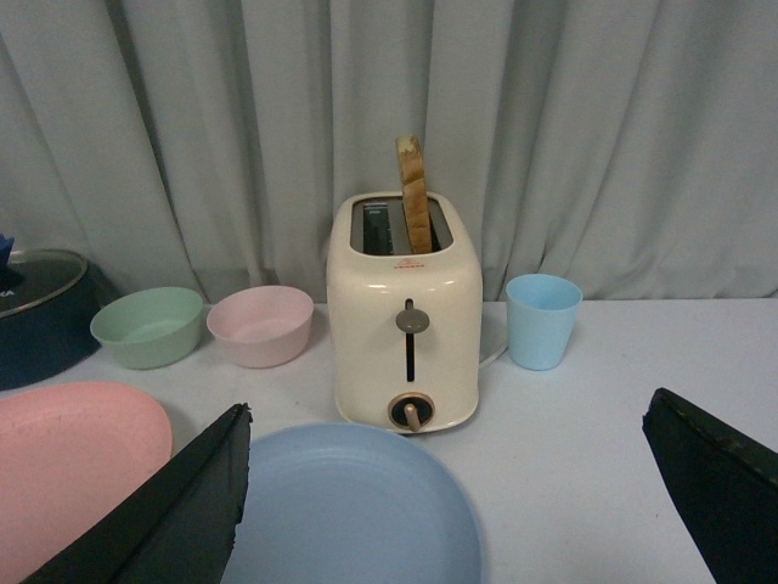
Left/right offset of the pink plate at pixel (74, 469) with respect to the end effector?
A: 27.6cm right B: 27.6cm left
B
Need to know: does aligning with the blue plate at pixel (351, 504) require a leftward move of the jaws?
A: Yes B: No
A
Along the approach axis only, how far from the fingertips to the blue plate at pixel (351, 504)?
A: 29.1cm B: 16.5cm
B
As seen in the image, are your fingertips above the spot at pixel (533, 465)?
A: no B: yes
B
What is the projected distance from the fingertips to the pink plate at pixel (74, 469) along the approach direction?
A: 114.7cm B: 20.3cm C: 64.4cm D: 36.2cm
B
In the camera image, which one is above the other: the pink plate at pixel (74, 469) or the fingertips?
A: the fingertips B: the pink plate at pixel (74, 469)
A
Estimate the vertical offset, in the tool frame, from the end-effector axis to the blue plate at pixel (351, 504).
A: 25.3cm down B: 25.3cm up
A
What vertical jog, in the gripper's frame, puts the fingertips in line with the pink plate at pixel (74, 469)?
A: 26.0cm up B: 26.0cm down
B
